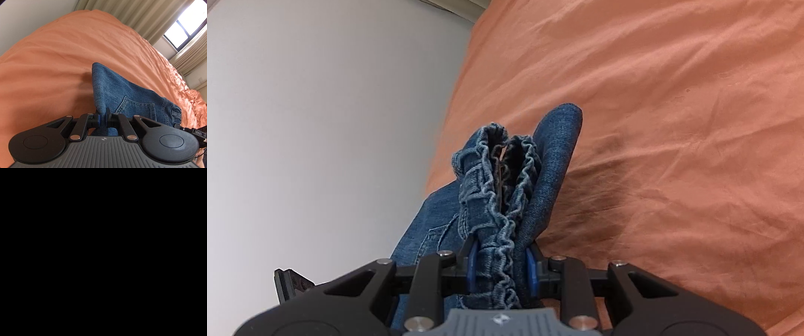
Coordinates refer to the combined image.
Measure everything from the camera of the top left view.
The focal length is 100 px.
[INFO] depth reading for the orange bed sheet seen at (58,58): 24.7 centimetres.
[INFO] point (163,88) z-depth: 49.8 centimetres.
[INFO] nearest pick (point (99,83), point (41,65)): Point (99,83).
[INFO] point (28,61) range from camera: 19.3 centimetres.
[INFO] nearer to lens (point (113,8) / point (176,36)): Point (113,8).
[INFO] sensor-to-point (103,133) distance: 13.3 centimetres.
